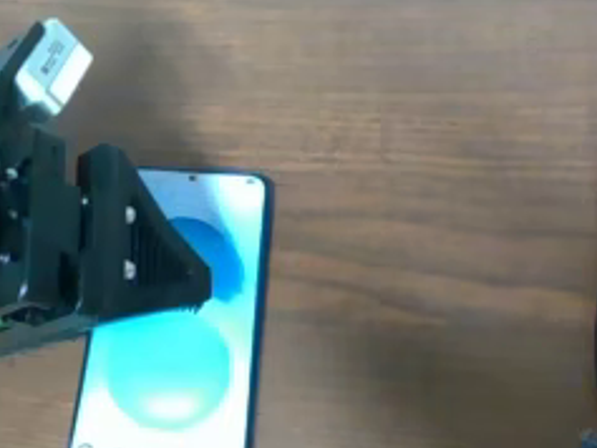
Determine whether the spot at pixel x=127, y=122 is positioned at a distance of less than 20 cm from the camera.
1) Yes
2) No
2
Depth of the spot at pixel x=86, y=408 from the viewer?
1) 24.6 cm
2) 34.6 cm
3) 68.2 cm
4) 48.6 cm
2
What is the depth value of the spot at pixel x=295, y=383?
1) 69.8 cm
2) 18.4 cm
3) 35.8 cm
3
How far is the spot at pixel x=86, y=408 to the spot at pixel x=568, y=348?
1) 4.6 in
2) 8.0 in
2
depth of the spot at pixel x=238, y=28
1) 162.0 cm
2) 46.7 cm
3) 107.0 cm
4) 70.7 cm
2
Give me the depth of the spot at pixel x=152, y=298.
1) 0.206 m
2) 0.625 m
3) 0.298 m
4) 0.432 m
3
